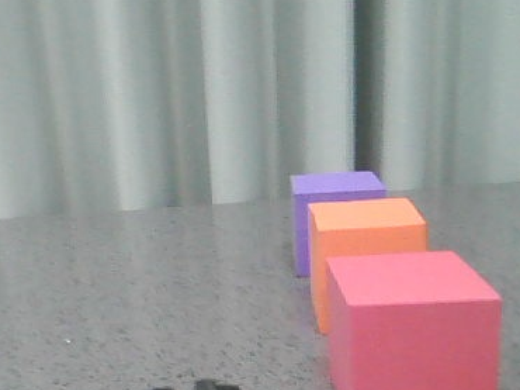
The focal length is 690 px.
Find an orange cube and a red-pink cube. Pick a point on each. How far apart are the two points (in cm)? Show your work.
Orange cube: pixel (373, 225), depth ~ 37.5 cm
Red-pink cube: pixel (416, 317), depth ~ 27.6 cm
Gap across the image ~ 4.5 cm
Depth gap = 37.5 - 27.6 = 9.9 cm
Total distance = sqrt(gap across the image**2 + depth gap**2) = sqrt(4.5**2 + 9.9**2) = 10.9 cm
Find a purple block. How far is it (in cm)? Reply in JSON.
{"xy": [312, 187], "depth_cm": 47.6}
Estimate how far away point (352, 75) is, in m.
0.678
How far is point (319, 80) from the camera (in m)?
0.681
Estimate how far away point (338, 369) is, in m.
0.318
